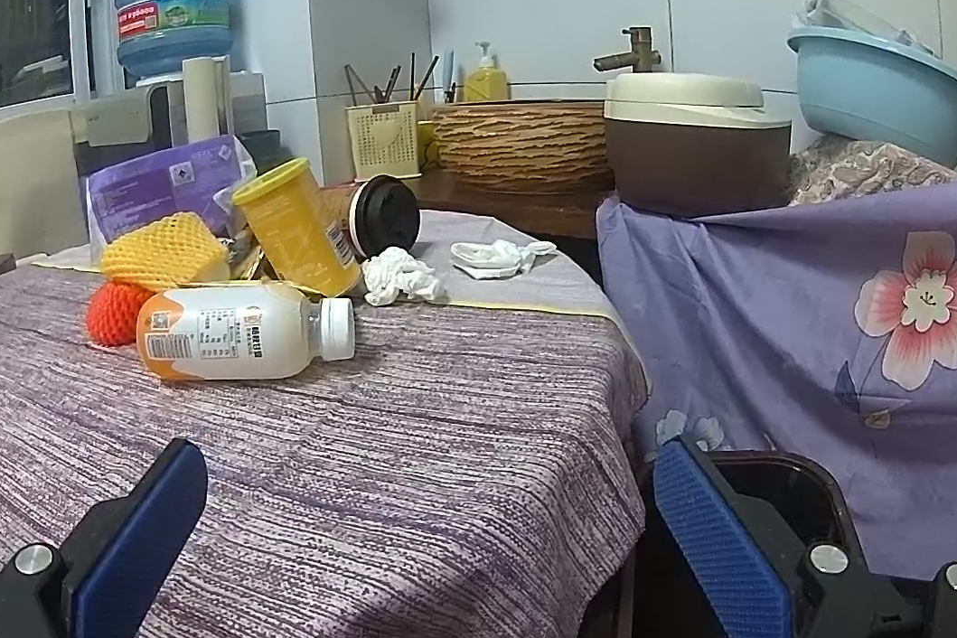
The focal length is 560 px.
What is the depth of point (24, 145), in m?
0.956
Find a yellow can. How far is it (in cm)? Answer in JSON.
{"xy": [304, 243], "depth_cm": 43.0}
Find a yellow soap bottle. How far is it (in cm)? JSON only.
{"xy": [485, 84], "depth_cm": 117.7}
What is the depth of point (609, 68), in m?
0.954
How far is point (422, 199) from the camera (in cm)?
90.1
